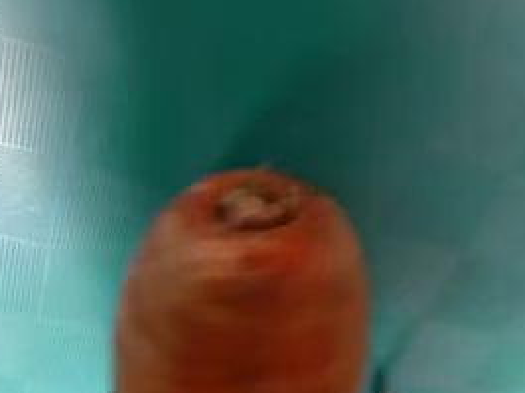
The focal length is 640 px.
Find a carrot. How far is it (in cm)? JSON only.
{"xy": [243, 305], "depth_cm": 6.3}
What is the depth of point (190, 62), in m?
0.07
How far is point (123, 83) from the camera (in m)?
0.07
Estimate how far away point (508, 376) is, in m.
0.10
